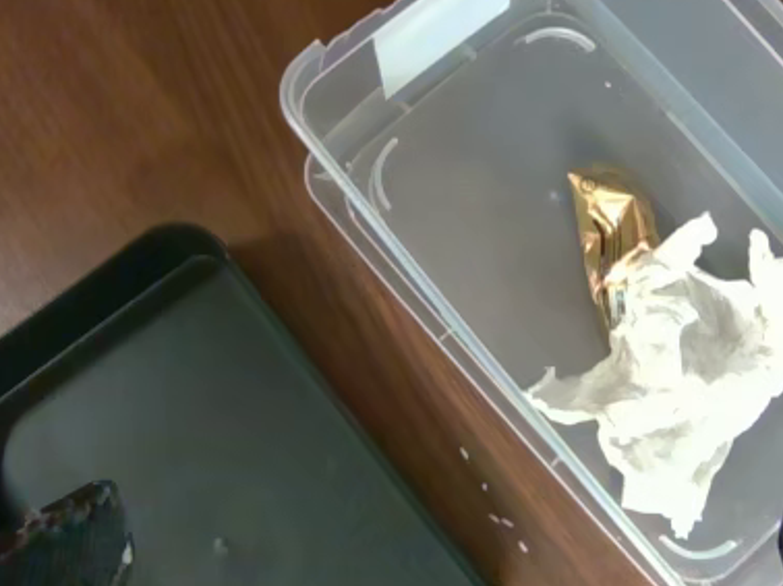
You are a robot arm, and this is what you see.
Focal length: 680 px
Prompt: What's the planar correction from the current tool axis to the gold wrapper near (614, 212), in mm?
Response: 75 millimetres to the right, 45 millimetres down

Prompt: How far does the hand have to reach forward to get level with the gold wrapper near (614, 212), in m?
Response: around 0.242 metres

